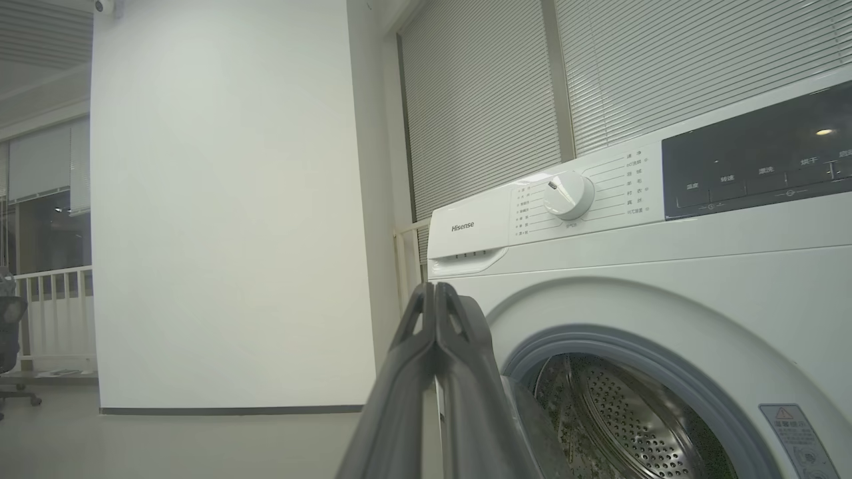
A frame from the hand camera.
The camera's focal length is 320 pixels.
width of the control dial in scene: 46 millimeters
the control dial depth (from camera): 376 millimeters
